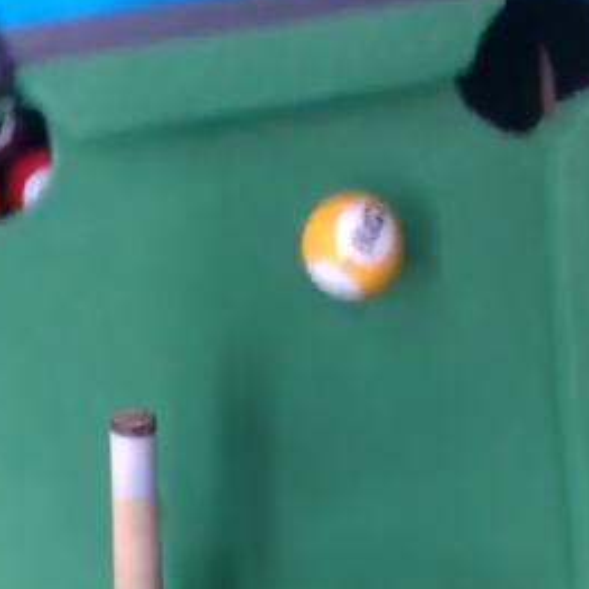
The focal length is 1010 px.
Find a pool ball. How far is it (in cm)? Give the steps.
Location: (352, 245)
Edge pixels: (352, 193), (352, 298)
Span in the image = 298 - 193 = 105 px
True span ≈ 2.7 cm
Depth = focal length · true span / span in the image = 1010 · 2.7 / 105 = 26.0 cm
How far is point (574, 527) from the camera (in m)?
0.290
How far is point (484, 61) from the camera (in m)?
0.278
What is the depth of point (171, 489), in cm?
28.9
